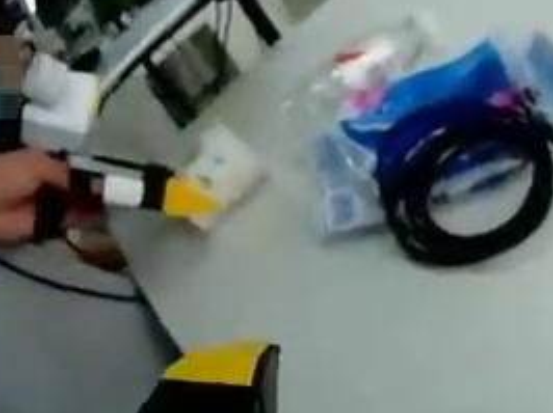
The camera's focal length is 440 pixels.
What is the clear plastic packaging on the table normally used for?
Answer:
It is normally used to hold and protect items.
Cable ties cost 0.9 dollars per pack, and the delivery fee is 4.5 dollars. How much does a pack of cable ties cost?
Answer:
0.9 dollars
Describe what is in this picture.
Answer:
A blurry view of a pale tabletop with a black coil, some blue and clear plastic packaging and a small whitish item, with a hand holding a yellow-tipped tool at the left.
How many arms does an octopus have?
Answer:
An octopus has eight arms.
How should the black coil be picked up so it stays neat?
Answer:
Grip the bundled loops together so that the coil doesn't unravel.
Say how much deeper the surface at (487, 368) sits than the surface at (256, 358).
Answer:
3.0 inches
